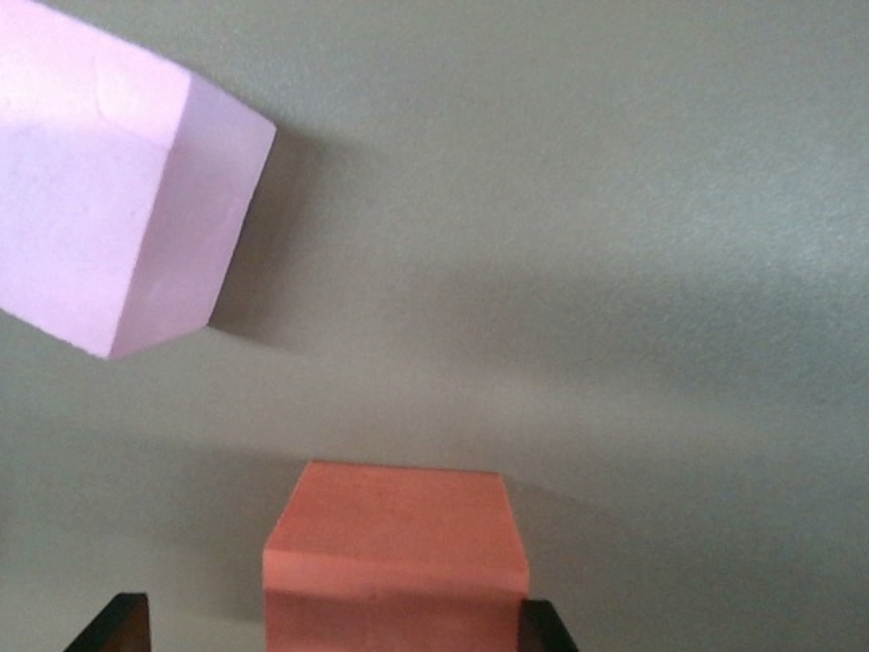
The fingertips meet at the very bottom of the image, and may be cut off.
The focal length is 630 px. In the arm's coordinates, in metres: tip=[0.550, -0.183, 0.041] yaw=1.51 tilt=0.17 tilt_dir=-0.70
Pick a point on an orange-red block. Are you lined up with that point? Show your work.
Orange-red block: pixel (392, 615)
Where the gripper would land: (334, 632)
Gap right in the picture ≈ 0.016 m
Gap up in the picture ≈ 0.014 m
Picture right, in the arm's axes = (cos(yaw), sin(yaw)) = (cos(1.51), sin(1.51)) = (0.061, 0.998)
Picture up, in the arm's axes = (-sin(yaw), cos(yaw)) = (-0.998, 0.061)
Move = gap right × picture right + gap up × picture up = 0.016 × (0.061, 0.998) + 0.014 × (-0.998, 0.061) = (-0.013, 0.017) m
Goal = tip + move = (0.550, -0.183) + (-0.013, 0.017) = (0.537, -0.166) m
Length of the move = √((-0.013)² + 0.017²) = 0.021 m
Lined up (within 0.02 m)? 0.021 ≥ 0.02, so no
